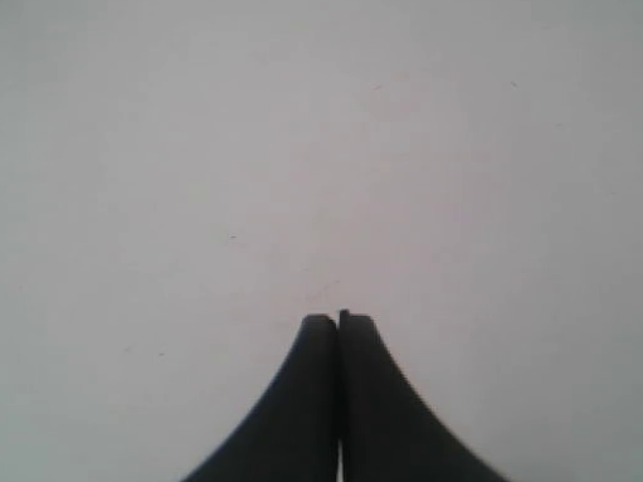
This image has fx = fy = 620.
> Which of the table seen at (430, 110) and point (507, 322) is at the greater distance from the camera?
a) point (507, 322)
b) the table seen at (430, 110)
b
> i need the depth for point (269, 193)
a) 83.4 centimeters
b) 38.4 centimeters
b
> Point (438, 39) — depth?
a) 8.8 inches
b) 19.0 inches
b
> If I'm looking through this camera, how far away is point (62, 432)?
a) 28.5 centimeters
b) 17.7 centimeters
a
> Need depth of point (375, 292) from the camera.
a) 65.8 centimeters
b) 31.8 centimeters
b
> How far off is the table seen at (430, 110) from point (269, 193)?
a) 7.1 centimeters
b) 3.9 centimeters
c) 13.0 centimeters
c
